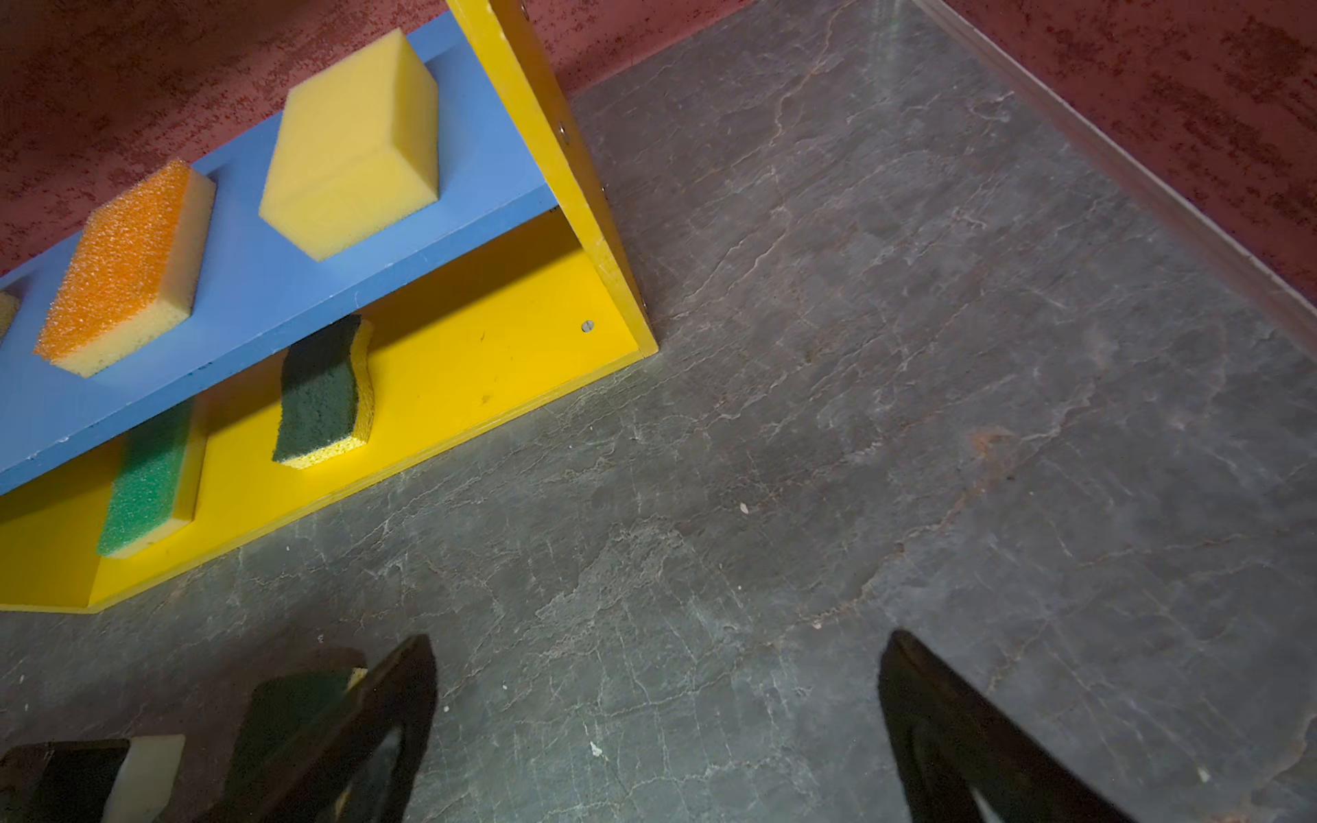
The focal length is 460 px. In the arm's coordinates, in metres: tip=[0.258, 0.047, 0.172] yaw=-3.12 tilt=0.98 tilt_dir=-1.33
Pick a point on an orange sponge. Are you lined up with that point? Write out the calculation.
Orange sponge: pixel (121, 271)
Where the gripper would land if lowered vertically: (751, 667)
Gap right in the picture: about -0.287 m
Gap up in the picture: about 0.167 m
Picture right, in the arm's axes = (cos(yaw), sin(yaw)) = (cos(-3.12), sin(-3.12)) = (-1.000, -0.022)
Picture up, in the arm's axes = (-sin(yaw), cos(yaw)) = (0.022, -1.000)
Move = gap right * picture right + gap up * picture up = -0.287 * (-1.000, -0.022) + 0.167 * (0.022, -1.000) = (0.291, -0.161) m
Goal = tip + move = (0.258, 0.047) + (0.291, -0.161) = (0.549, -0.114) m
Distance to move = sqrt(0.291^2 + (-0.161)^2) = 0.333 m
Lined up (within 0.02 m)? 0.333 >= 0.02, so no
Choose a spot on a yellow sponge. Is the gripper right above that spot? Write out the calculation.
Yellow sponge: pixel (348, 134)
Where the gripper would land if lowered vertically: (751, 667)
Gap right in the picture: about -0.137 m
Gap up in the picture: about 0.194 m
Picture right, in the arm's axes = (cos(yaw), sin(yaw)) = (cos(-3.12), sin(-3.12)) = (-1.000, -0.022)
Picture up, in the arm's axes = (-sin(yaw), cos(yaw)) = (0.022, -1.000)
Move = gap right * picture right + gap up * picture up = -0.137 * (-1.000, -0.022) + 0.194 * (0.022, -1.000) = (0.141, -0.191) m
Goal = tip + move = (0.258, 0.047) + (0.141, -0.191) = (0.399, -0.144) m
Distance to move = sqrt(0.141^2 + (-0.191)^2) = 0.237 m
Lined up (within 0.02 m)? 0.237 >= 0.02, so no
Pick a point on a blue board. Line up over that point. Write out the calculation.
Blue board: pixel (248, 297)
Where the gripper would land if lowered vertically: (751, 667)
Gap right in the picture: about -0.217 m
Gap up in the picture: about 0.151 m
Picture right, in the arm's axes = (cos(yaw), sin(yaw)) = (cos(-3.12), sin(-3.12)) = (-1.000, -0.022)
Picture up, in the arm's axes = (-sin(yaw), cos(yaw)) = (0.022, -1.000)
Move = gap right * picture right + gap up * picture up = -0.217 * (-1.000, -0.022) + 0.151 * (0.022, -1.000) = (0.220, -0.146) m
Goal = tip + move = (0.258, 0.047) + (0.220, -0.146) = (0.478, -0.099) m
Distance to move = sqrt(0.220^2 + (-0.146)^2) = 0.264 m
Lined up already (within 0.02 m)? 0.264 >= 0.02, so no
